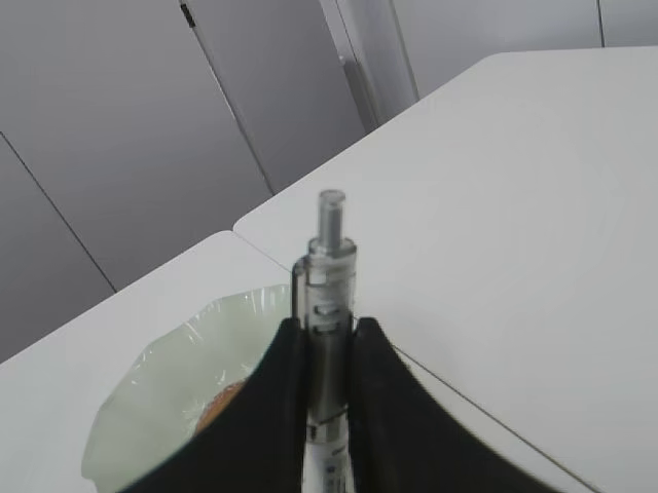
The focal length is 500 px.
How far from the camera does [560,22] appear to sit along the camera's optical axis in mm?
842

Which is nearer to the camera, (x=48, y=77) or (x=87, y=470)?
(x=87, y=470)

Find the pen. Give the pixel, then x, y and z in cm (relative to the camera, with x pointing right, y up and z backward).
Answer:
(329,267), at (0.0, -0.8, -10.2)

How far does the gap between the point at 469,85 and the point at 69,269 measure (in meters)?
0.879

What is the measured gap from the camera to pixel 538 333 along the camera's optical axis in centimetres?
38.4

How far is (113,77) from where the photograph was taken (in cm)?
99.6

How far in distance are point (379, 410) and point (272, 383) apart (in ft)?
0.065

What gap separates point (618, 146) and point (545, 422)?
35.5 cm

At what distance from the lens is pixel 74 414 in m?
0.512

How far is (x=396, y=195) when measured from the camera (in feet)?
2.123

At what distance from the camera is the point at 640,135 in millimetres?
552

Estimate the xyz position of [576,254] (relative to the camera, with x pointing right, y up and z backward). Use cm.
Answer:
(21.1, -2.3, -43.8)

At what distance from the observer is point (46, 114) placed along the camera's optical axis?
37.97 inches

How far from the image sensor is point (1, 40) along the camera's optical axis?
0.895m

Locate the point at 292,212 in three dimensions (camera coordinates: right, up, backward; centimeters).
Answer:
(-5.6, 2.2, -72.3)

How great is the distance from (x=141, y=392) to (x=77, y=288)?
29.97 inches

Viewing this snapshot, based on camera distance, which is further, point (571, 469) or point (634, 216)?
point (634, 216)

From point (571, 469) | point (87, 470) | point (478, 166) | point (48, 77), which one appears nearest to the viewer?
point (571, 469)
